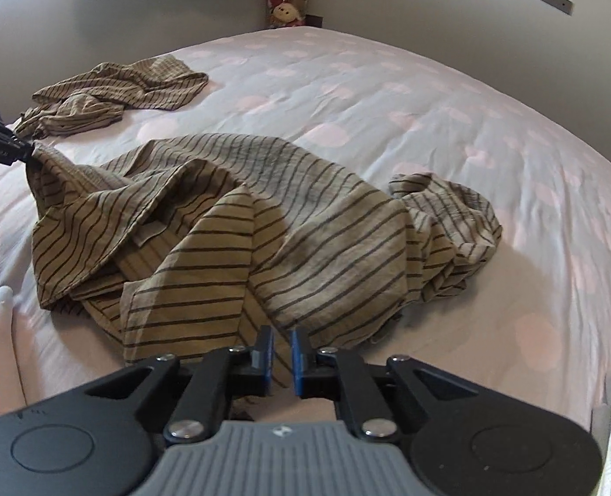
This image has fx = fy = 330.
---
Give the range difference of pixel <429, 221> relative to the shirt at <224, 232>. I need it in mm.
35
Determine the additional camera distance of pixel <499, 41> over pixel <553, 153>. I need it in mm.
635
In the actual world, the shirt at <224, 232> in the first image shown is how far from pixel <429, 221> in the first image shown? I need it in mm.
163
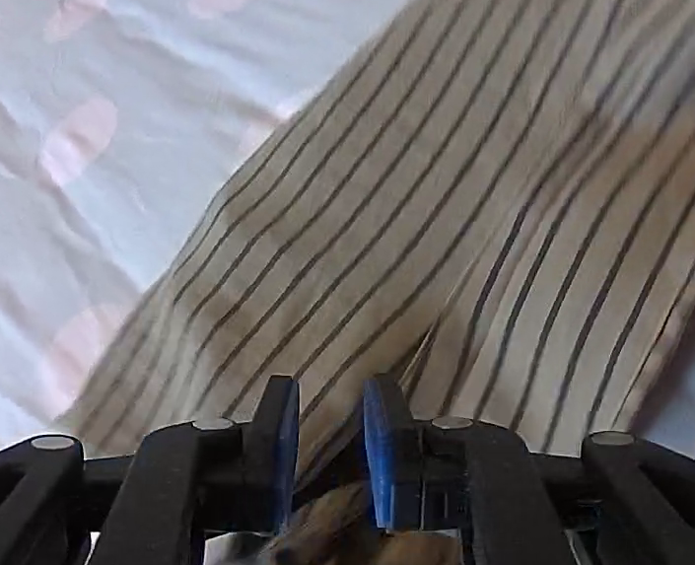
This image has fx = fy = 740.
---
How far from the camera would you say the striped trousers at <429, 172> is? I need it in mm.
235
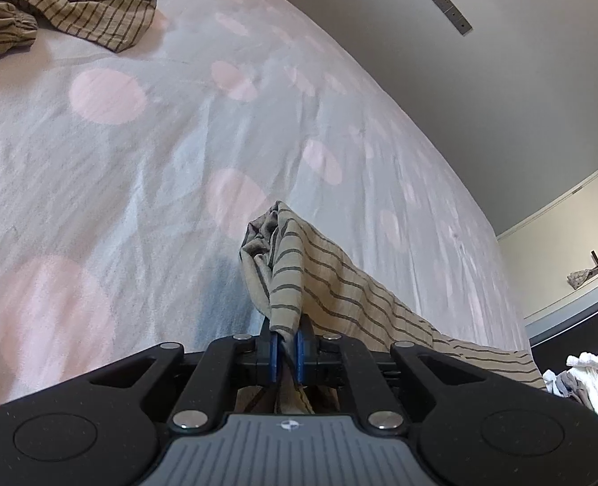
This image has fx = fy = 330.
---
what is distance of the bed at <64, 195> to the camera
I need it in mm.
165
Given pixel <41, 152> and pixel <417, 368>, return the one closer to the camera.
pixel <417, 368>
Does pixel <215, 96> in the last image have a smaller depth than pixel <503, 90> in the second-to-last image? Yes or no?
no
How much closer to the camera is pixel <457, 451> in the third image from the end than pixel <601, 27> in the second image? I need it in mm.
184
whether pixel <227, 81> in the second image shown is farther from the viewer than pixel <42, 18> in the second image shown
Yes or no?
no
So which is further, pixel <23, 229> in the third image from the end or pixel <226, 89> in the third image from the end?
pixel <226, 89> in the third image from the end
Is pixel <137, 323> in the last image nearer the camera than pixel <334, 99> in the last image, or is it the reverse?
pixel <137, 323> in the last image
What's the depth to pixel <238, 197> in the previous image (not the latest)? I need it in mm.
257
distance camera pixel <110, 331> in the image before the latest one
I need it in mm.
343
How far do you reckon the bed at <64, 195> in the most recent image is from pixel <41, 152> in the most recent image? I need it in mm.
39
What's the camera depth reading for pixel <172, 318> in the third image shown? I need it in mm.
185
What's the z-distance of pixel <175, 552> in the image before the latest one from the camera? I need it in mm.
70
